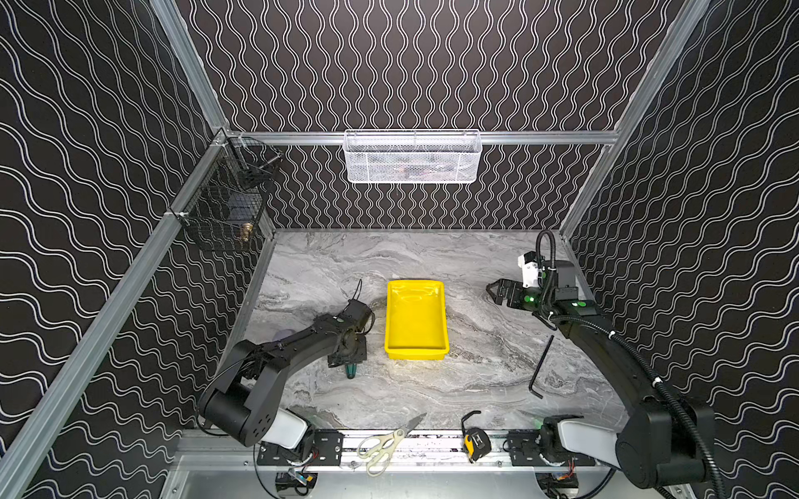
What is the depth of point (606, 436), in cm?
51.9
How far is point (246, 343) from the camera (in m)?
0.479
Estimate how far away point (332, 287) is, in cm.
106.1
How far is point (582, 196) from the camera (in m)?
1.111
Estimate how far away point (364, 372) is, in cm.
88.3
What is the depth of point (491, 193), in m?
1.146
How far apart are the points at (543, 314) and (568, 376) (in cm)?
36.8
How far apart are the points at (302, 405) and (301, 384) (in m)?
0.058
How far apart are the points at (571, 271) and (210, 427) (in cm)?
95.6
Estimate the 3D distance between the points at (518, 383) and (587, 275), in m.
0.530
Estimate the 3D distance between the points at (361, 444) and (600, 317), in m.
0.613
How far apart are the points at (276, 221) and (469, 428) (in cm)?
100.1
